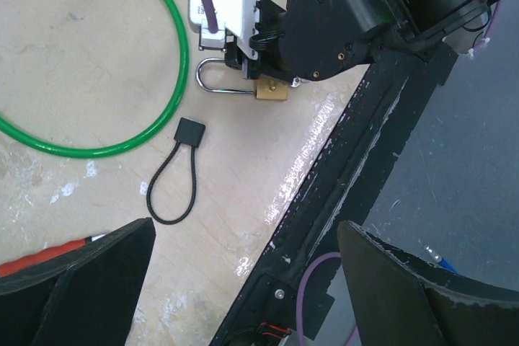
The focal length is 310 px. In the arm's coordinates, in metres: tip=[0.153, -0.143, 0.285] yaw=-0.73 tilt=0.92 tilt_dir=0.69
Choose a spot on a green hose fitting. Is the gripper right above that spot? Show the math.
Green hose fitting: at (53, 149)
Where the gripper would land: (212, 206)
Error right in the picture ≈ -0.192 m
Error up in the picture ≈ 0.069 m
Picture right, in the arm's axes = (cos(yaw), sin(yaw)) = (cos(-0.73), sin(-0.73)) = (0.745, -0.667)
Picture up, in the arm's axes = (-sin(yaw), cos(yaw)) = (0.667, 0.745)
Move = error right * picture right + error up * picture up = -0.192 * (0.745, -0.667) + 0.069 * (0.667, 0.745) = (-0.097, 0.179) m
New position = tip + move = (0.153, -0.143) + (-0.097, 0.179) = (0.056, 0.036) m
Distance to move = sqrt((-0.097)^2 + 0.179^2) = 0.204 m
Lined up (within 0.02 m)? 0.204 >= 0.02, so no
